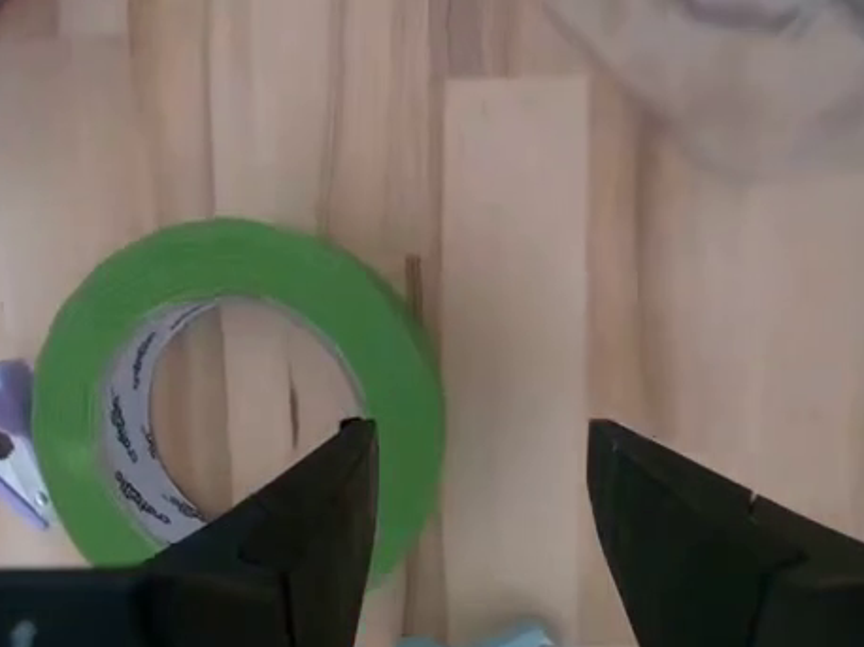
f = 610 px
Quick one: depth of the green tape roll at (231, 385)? Around 19.3 cm.
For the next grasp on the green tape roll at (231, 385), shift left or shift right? Left.
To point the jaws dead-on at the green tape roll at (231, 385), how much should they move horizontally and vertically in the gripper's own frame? Left by 7.4 cm; down by 2.3 cm.
